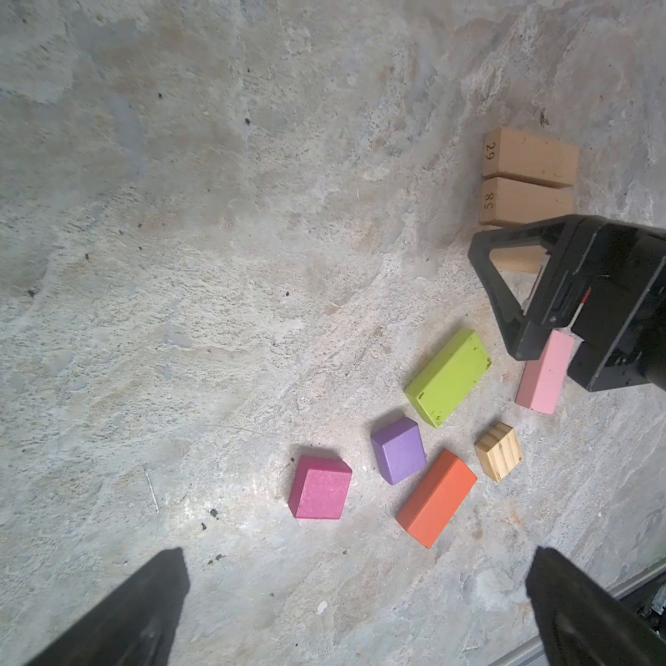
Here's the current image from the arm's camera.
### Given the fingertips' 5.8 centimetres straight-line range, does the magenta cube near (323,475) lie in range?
No

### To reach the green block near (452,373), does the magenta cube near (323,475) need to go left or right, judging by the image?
Right

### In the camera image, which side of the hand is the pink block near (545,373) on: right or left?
Right

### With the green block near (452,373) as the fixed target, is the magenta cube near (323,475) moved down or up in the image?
Up

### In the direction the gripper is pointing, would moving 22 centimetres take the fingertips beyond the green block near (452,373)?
Yes

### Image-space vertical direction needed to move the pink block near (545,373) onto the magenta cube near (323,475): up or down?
Down

